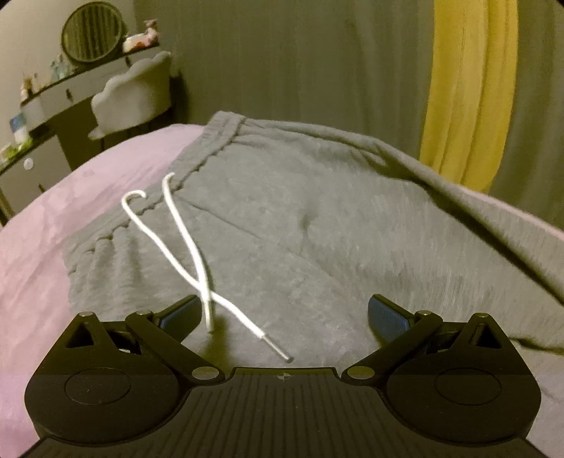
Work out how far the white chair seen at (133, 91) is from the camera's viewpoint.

roughly 95.1 cm

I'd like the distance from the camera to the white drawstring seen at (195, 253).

roughly 20.1 cm

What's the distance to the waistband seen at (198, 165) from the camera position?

roughly 29.2 cm

